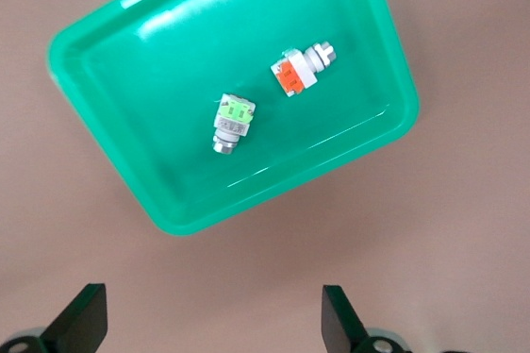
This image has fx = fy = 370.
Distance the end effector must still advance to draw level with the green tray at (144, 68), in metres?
0.245 metres ahead.
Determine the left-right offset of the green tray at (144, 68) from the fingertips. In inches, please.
Best guess: 3.6 inches left.
